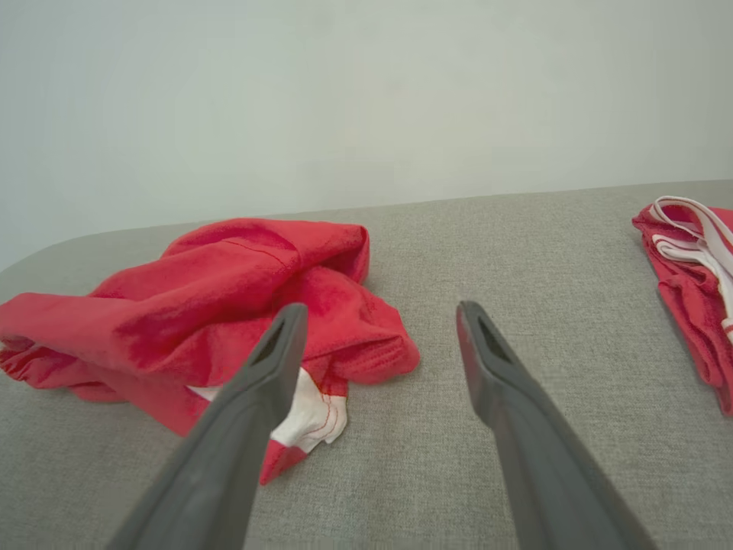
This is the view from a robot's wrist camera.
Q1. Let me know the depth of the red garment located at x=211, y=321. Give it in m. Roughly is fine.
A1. Roughly 0.20 metres.

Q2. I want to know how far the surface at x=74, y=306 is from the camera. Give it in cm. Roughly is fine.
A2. I'd say 21 centimetres.

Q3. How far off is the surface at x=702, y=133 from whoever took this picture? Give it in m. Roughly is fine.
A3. 0.49 metres.

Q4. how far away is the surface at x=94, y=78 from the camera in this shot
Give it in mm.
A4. About 658 millimetres.

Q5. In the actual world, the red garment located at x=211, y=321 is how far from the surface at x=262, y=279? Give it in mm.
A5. Around 34 millimetres, point to point.

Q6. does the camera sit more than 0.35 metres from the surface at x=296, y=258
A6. nope

